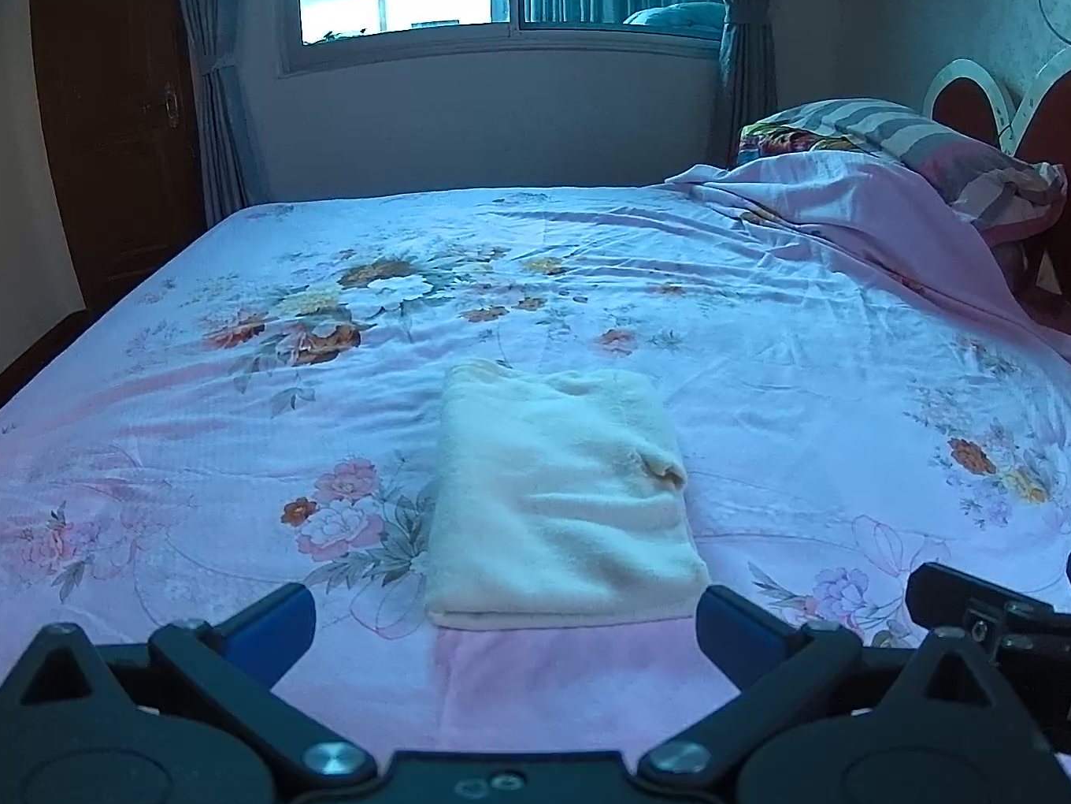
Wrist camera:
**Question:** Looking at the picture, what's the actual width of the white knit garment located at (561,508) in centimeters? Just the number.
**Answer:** 17.4

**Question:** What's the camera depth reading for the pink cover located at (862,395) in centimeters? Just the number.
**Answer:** 56.3

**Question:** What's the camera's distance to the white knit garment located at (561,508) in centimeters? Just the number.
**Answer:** 40.5

